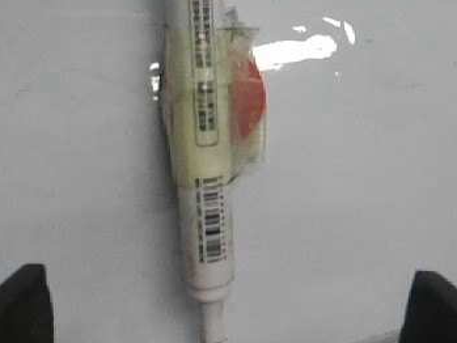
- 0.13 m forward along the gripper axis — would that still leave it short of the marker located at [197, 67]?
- No.
